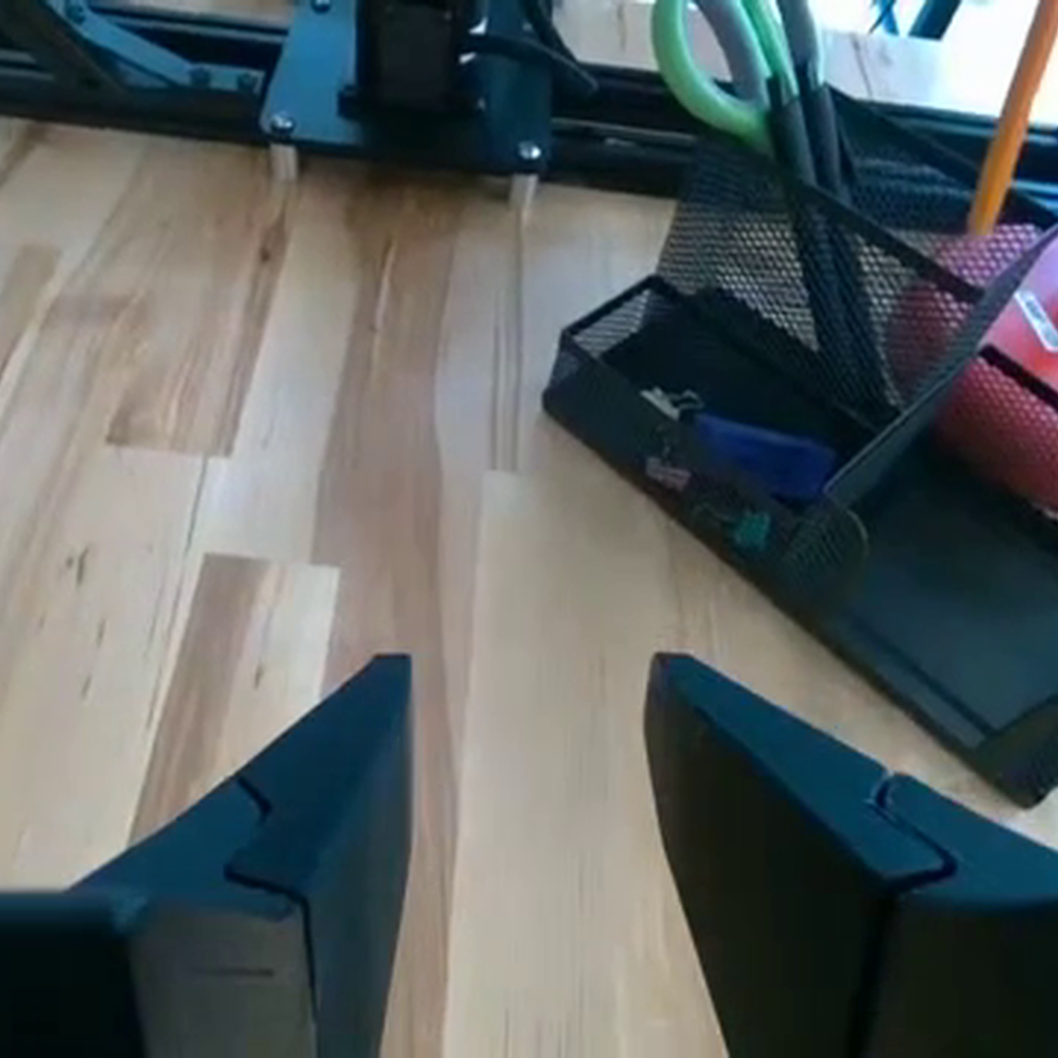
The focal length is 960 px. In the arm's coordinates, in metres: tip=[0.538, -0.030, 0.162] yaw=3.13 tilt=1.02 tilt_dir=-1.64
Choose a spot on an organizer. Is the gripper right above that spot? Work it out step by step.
Organizer: pixel (1018, 615)
Going straight down, the gripper lands at: (434, 1006)
Offset right in the image: about 0.194 m
Offset up in the image: about 0.121 m
Image right, in the arm's axes = (cos(yaw), sin(yaw)) = (cos(3.13), sin(3.13)) = (-1.000, 0.012)
Image up, in the arm's axes = (-sin(yaw), cos(yaw)) = (-0.012, -1.000)
Move = offset right * image right + offset up * image up = 0.194 * (-1.000, 0.012) + 0.121 * (-0.012, -1.000) = (-0.195, -0.119) m
Goal = tip + move = (0.538, -0.030) + (-0.195, -0.119) = (0.343, -0.149) m
Distance to move = sqrt((-0.195)^2 + (-0.119)^2) = 0.228 m
Lined up (within 0.02 m)? 0.228 >= 0.02, so no
